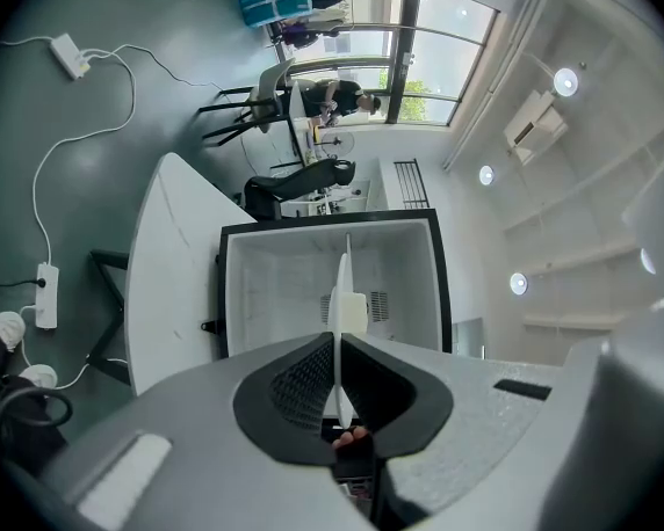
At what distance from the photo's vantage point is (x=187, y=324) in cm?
26.3

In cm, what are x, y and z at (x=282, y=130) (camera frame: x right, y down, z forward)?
(-91.6, -241.0, 257.5)

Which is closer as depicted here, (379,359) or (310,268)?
(379,359)

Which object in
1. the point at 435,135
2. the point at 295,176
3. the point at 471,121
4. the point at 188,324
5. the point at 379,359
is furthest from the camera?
the point at 435,135

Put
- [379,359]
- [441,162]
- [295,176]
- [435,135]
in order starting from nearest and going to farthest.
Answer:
[379,359] < [295,176] < [435,135] < [441,162]

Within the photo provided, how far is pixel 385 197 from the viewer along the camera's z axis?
4.476 meters

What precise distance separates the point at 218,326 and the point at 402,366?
36.3 cm

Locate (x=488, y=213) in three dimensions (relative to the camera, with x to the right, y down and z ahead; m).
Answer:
(4.456, -1.391, 3.830)

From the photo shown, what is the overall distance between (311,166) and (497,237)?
17.934ft

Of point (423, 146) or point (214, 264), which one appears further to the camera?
point (423, 146)

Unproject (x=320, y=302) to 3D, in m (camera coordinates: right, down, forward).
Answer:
(-0.033, 0.109, 0.521)

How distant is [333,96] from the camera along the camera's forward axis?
1.369 m

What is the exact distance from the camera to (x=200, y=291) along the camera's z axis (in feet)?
1.003

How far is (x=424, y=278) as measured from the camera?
0.333 meters

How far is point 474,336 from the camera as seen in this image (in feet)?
12.345

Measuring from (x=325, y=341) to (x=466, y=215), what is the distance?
557.8 cm

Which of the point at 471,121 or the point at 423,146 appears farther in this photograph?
the point at 423,146

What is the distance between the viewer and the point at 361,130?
133.93 inches

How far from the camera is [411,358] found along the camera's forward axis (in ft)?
0.245

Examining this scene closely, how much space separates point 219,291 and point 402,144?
16.723ft

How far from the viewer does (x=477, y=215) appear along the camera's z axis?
3.915 metres

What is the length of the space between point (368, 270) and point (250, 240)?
329mm

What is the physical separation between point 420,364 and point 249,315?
0.398 metres
